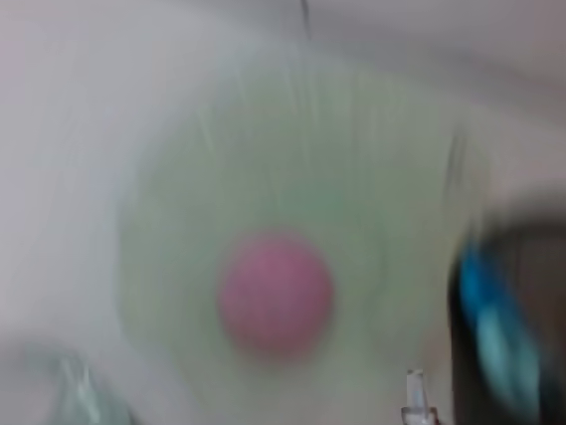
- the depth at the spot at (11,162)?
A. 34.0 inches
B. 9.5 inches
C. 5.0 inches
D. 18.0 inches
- D. 18.0 inches
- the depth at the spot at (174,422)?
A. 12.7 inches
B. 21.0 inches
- A. 12.7 inches
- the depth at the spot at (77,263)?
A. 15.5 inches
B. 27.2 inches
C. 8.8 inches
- A. 15.5 inches
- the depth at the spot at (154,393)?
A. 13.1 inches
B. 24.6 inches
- A. 13.1 inches
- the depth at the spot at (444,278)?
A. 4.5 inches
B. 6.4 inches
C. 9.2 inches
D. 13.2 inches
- D. 13.2 inches
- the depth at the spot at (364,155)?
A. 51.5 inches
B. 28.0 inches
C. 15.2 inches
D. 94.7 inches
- C. 15.2 inches
